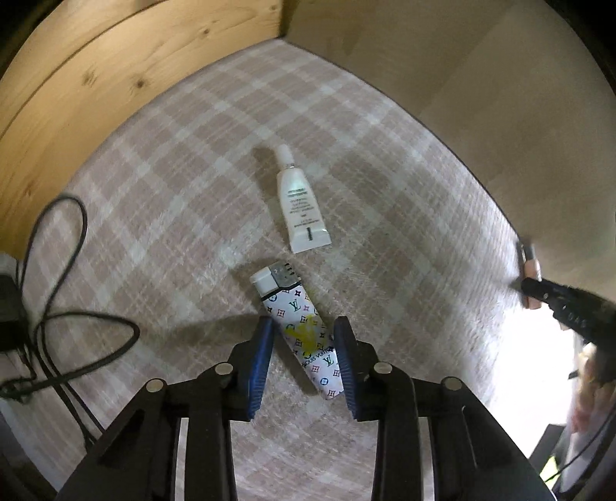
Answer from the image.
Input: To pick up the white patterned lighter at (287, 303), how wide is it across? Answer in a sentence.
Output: The real width of the white patterned lighter at (287, 303) is roughly 2.2 centimetres.
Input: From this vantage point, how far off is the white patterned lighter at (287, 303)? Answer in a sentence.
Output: In camera coordinates, the white patterned lighter at (287, 303) has a depth of 12.2 centimetres.
